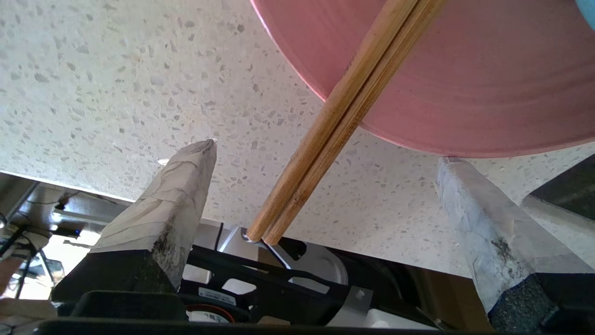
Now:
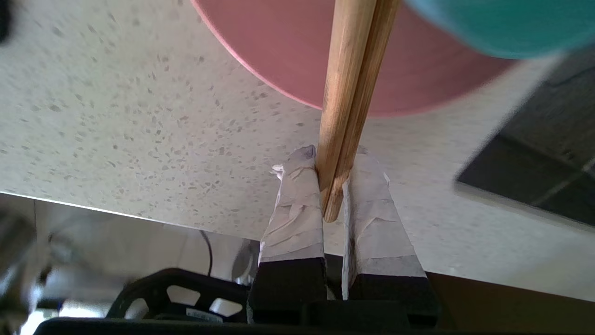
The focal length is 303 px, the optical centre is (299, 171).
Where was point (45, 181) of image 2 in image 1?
[38, 161]
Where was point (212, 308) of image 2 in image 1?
[224, 287]
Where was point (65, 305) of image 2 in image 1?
[82, 233]
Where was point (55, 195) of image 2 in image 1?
[52, 175]
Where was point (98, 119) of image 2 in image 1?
[99, 96]
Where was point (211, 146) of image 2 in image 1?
[242, 139]
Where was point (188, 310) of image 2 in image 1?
[200, 289]
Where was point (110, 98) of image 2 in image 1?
[113, 71]
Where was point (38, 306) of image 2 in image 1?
[58, 230]
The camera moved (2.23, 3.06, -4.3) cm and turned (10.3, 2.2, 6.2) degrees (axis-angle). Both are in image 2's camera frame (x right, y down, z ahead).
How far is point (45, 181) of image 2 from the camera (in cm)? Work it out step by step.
In image 1: (38, 161)
Lens distortion: small
Corrected for the turn = (38, 161) rotated by (-10.3, -2.2, -6.2) degrees = (15, 247)
Parallax in y = 247 − 181 = 66 px
Pixels from centre = 247 − 171 = 76 px
Depth = (focal length × move down − pixels from centre × move ahead) / parallax = (303 × 3.06 − 76 × (-4.3)) / 66 = (927.18 − (-326.8)) / 66 = 1253.98 / 66 = 19.0 cm
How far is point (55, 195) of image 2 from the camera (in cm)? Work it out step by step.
In image 1: (52, 175)
Lens distortion: small
Corrected for the turn = (52, 175) rotated by (-10.3, -2.2, -6.2) degrees = (30, 260)
Parallax in y = 260 − 195 = 65 px
Pixels from centre = 260 − 171 = 89 px
Depth = (focal length × move down − pixels from centre × move ahead) / parallax = (303 × 3.06 − 89 × (-4.3)) / 65 = (927.18 − (-382.7)) / 65 = 1309.88 / 65 = 20.2 cm
